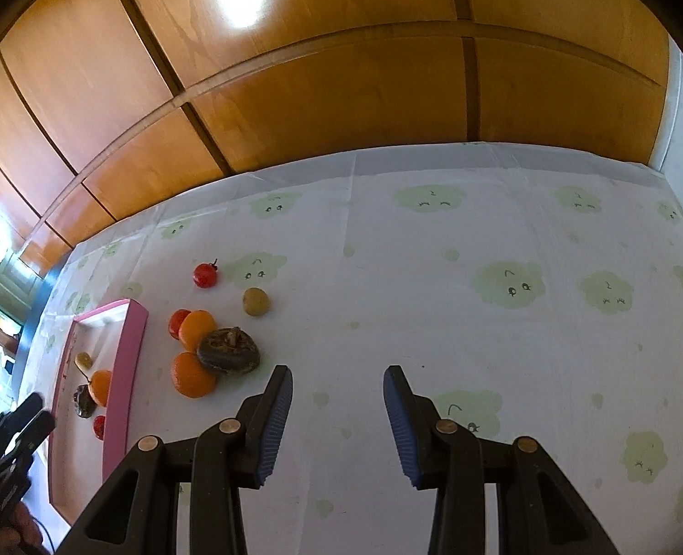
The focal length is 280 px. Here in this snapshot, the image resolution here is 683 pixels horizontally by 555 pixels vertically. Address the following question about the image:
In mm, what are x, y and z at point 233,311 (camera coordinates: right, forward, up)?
(-101, 248, -31)

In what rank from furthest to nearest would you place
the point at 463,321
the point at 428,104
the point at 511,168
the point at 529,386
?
the point at 428,104 → the point at 511,168 → the point at 463,321 → the point at 529,386

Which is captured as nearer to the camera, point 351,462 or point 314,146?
point 351,462

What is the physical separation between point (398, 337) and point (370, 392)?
1.74 inches

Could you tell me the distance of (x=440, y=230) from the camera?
244 mm

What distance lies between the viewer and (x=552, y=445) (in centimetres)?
12.1

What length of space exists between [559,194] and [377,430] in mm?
303

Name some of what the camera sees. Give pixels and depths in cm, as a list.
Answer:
- tray [129,358]: 22.8 cm
- bare desk [481,344]: 17.8 cm

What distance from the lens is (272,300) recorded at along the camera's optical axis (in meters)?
0.244

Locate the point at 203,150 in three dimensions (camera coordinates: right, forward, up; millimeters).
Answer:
(-221, 383, 211)

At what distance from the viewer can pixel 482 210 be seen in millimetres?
246

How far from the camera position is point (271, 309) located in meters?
0.240

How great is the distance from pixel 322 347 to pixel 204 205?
0.299 meters

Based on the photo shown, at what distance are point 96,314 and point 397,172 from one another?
17.19 inches

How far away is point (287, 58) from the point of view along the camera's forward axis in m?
0.265

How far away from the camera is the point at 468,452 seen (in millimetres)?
63

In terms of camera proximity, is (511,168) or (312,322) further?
(511,168)

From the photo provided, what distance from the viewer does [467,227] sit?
238 millimetres
